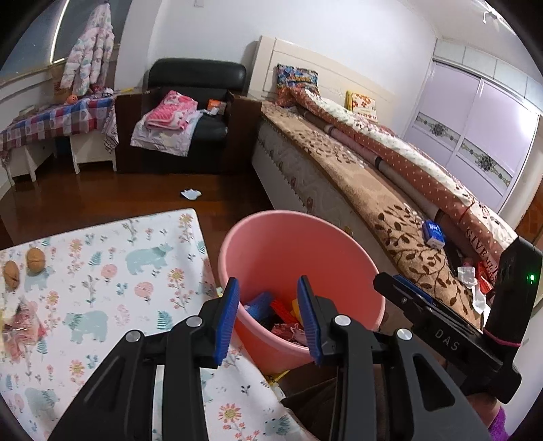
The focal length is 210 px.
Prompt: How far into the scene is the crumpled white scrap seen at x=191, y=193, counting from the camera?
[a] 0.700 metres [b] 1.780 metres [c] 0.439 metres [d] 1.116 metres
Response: [d]

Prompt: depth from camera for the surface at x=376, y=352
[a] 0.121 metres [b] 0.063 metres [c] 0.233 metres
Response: [b]

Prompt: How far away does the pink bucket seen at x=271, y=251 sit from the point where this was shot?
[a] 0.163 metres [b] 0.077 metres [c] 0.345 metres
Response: [c]

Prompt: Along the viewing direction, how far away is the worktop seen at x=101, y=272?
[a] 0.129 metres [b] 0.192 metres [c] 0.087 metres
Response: [b]

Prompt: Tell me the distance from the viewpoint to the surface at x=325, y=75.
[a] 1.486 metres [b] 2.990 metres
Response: [a]

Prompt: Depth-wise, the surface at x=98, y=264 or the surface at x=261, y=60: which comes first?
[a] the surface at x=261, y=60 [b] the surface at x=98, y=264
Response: [b]

